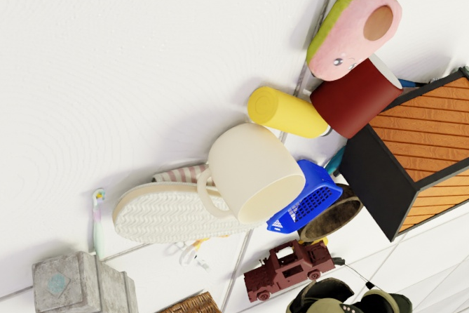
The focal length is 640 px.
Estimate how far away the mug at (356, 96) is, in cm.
78.1
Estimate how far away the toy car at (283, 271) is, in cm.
118.9
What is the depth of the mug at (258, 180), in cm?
77.4
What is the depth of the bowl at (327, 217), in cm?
105.6
